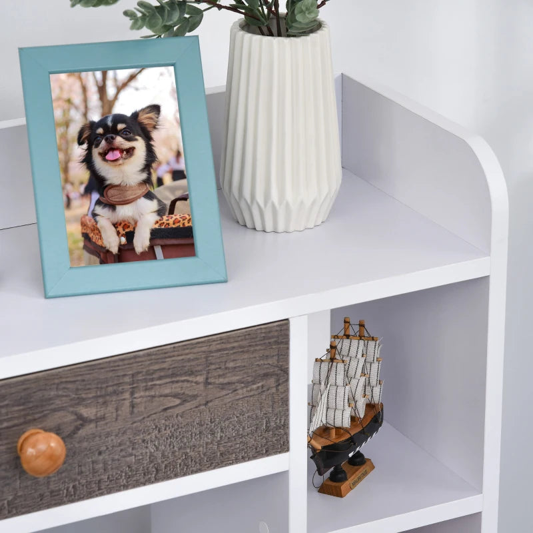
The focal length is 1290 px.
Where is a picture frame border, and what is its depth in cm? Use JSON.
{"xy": [52, 182], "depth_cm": 93.0}
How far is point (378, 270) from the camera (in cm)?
96.2
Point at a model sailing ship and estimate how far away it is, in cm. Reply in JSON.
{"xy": [346, 408], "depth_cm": 105.8}
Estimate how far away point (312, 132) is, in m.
0.994
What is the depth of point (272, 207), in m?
1.012
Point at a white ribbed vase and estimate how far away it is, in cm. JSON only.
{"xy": [280, 130], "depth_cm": 98.7}
